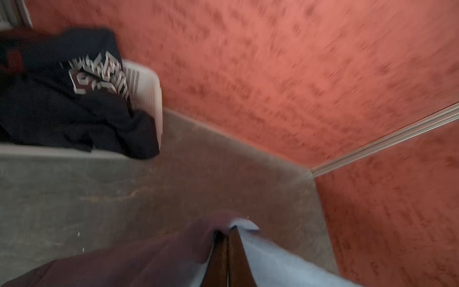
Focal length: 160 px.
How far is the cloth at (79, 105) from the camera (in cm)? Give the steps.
Actual span ≈ 24.6 cm
Endpoints: (79, 28), (79, 149)
Span in pixels = 149 - 28 = 121 px
Distance from the camera = focal length · actual span / span in pixels = 160 · 24.6 / 121 = 32.5 cm
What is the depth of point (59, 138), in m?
0.275
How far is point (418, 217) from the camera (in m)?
0.568
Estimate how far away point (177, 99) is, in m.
0.562
